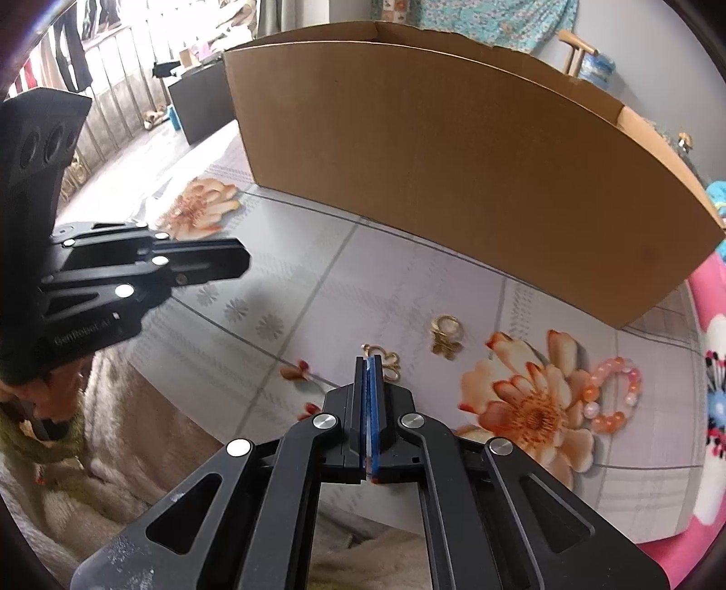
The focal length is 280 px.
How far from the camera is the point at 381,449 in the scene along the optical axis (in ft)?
0.23

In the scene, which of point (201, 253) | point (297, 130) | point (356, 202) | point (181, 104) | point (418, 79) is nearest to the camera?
point (418, 79)

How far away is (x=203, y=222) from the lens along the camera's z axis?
17.8cm

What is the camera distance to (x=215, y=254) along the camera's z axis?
0.12 meters

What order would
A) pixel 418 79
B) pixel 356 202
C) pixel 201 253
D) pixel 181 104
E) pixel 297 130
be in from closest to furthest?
pixel 418 79
pixel 201 253
pixel 297 130
pixel 356 202
pixel 181 104

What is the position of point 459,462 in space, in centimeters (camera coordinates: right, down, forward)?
(2.3, 4.2, 6.1)

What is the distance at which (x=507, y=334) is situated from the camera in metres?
0.14

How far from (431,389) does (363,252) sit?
0.289 ft

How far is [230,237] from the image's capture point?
0.17 meters

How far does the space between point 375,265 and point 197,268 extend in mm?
97

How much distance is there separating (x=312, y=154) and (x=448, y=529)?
7.01 inches

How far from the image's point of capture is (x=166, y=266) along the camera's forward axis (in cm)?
9.5

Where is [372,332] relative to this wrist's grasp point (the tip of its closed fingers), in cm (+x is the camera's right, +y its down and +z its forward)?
(-0.1, -2.0, 1.2)

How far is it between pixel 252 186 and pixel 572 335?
25.6 centimetres

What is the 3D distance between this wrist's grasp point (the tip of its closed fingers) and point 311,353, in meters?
0.03

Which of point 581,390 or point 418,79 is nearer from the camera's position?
point 418,79

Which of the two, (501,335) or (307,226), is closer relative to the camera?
(501,335)

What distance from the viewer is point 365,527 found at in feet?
0.30

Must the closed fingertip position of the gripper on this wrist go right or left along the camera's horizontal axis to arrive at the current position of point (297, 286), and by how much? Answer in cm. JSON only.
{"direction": "left", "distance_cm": 4.3}

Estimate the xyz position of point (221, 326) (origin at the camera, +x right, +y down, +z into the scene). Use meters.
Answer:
(-0.084, 0.015, 0.139)

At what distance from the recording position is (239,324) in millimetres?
140

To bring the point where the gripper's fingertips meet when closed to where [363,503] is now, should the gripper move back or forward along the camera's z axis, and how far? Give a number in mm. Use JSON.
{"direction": "back", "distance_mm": 30}

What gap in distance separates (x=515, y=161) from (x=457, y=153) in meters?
0.03

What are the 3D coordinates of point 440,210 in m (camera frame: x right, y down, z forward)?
(0.038, -0.049, 0.144)

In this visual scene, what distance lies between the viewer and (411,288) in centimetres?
15.4

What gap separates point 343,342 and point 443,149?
105 millimetres

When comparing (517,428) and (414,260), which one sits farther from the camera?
(414,260)
